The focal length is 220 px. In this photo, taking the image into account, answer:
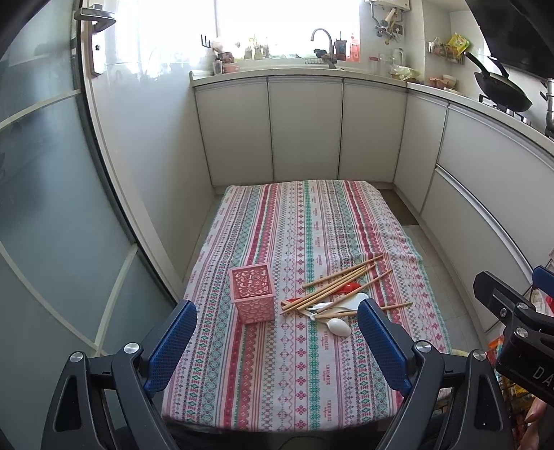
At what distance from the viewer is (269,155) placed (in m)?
1.272

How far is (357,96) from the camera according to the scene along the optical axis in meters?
1.027

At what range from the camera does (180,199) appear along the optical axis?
0.926 metres

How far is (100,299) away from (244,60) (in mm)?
1733

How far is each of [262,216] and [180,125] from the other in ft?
2.057

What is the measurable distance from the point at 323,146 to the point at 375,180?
43.0cm

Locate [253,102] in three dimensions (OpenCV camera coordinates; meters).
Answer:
(-0.125, -0.668, 1.070)

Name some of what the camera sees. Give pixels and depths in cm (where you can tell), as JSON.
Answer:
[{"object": "striped tablecloth", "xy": [305, 225], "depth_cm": 66.8}, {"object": "pink perforated utensil holder", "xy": [252, 292]}, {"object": "red spoon", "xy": [351, 286], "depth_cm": 47.4}, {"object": "glass door", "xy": [35, 189]}]

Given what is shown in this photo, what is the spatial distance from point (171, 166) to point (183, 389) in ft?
2.696

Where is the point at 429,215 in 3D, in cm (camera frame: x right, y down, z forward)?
(79.8, -6.4, 96.9)

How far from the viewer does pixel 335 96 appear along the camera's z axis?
1.037m

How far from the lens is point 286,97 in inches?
41.49

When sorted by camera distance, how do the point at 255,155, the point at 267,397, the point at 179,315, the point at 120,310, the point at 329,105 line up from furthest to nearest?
1. the point at 255,155
2. the point at 329,105
3. the point at 120,310
4. the point at 267,397
5. the point at 179,315

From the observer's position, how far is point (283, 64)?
52.61 inches

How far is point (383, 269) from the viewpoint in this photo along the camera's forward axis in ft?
1.677

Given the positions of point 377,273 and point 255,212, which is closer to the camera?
point 377,273

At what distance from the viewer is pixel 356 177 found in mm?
1353

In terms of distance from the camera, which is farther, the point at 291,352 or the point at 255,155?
the point at 255,155
